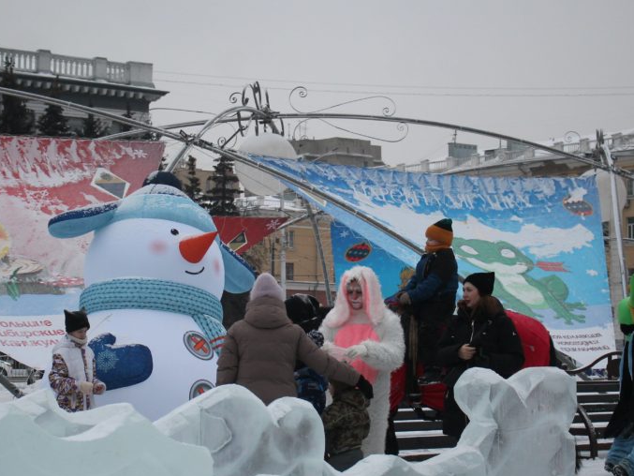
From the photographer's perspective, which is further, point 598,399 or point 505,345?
point 598,399

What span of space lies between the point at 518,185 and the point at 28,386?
28.0 feet

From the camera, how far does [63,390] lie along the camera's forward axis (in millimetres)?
7306

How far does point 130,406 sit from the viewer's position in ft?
12.3

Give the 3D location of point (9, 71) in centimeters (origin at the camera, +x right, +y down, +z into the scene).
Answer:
(-1120, -606, 4173)

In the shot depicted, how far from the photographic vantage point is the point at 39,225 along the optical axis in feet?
39.7

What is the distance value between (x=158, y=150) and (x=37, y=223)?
2.26 meters

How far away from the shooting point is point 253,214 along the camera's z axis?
38320mm

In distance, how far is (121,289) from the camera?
8483 millimetres

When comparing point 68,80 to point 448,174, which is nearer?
point 448,174

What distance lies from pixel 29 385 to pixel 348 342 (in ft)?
42.5

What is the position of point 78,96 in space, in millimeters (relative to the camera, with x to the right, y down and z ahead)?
(-10049, -5929, 48171)

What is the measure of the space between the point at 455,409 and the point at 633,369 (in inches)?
68.8

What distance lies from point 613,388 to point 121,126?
36.1 m

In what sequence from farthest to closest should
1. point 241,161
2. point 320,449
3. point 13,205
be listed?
point 241,161 > point 13,205 > point 320,449

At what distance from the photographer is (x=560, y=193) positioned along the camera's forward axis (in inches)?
663

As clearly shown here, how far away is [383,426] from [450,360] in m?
0.69

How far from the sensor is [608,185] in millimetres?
18416

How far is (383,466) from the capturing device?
4.61 metres

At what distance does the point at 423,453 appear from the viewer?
31.4 feet

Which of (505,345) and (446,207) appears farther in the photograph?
(446,207)

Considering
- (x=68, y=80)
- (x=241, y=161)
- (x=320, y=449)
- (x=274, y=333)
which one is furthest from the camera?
(x=68, y=80)

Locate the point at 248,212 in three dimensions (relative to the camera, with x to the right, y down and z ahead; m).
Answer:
(-2.23, -0.84, 37.35)
